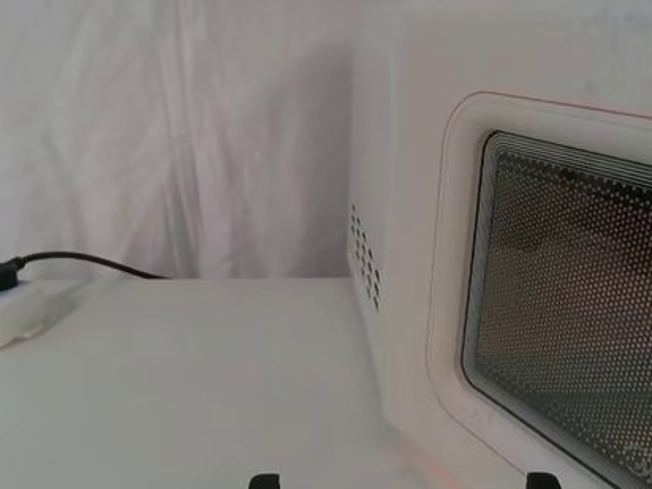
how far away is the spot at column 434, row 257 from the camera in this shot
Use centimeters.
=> About 32.3 cm.
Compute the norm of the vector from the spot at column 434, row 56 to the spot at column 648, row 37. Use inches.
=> About 4.4 in.
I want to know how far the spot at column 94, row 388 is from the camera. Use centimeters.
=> About 43.8 cm.
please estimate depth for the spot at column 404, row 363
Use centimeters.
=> About 35.4 cm.
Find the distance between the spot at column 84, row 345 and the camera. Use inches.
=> About 19.7 in.
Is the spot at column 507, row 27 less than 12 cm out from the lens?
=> No.
